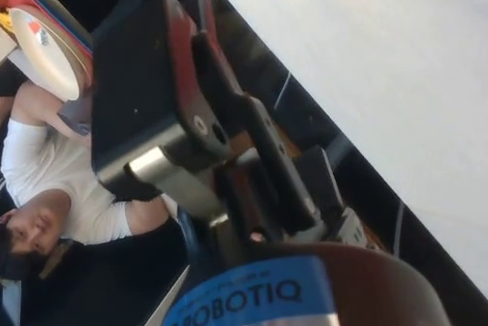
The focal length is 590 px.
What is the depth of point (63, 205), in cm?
190.4
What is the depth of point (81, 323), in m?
3.172
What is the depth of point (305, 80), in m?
0.687
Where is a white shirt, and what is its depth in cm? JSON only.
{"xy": [41, 161], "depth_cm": 188.6}
